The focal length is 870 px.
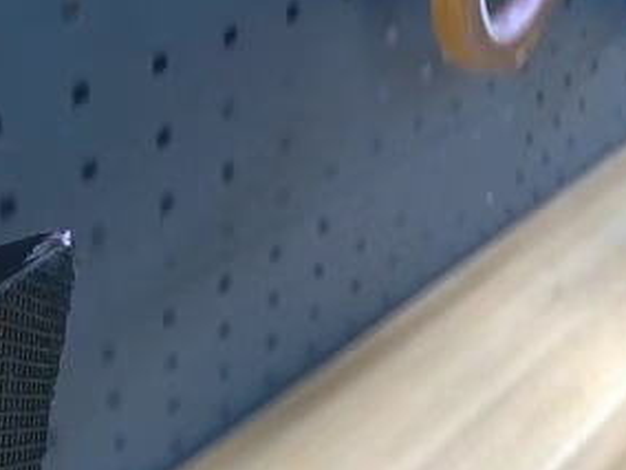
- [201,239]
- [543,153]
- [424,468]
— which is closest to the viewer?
[201,239]

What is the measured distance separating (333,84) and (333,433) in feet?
0.514

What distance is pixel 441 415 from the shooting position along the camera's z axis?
376 millimetres

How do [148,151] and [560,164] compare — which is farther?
[560,164]

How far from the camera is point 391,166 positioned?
0.338m

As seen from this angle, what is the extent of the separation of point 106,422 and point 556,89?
0.254 meters

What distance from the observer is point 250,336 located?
13.05 inches

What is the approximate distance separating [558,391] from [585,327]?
4.3 cm

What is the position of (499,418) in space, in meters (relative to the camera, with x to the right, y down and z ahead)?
(0.079, 0.077, 0.378)

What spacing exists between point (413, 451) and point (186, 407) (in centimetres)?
9.7

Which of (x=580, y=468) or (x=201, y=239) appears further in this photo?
(x=580, y=468)

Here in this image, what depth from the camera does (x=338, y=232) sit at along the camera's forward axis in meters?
0.335

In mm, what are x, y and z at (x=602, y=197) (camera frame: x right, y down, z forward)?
(160, -21, 485)

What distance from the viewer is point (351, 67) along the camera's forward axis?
0.910 ft

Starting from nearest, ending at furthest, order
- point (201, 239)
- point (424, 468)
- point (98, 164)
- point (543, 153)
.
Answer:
1. point (98, 164)
2. point (201, 239)
3. point (424, 468)
4. point (543, 153)

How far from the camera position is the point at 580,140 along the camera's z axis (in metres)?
0.467

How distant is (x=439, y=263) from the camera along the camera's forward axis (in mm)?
420

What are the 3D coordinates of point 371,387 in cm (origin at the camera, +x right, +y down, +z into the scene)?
(2.5, 6.5, 38.5)

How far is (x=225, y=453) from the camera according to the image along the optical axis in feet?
1.163

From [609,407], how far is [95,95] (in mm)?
279

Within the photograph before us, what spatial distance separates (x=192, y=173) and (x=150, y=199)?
15mm

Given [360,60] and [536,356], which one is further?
[536,356]

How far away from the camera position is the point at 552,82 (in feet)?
1.323
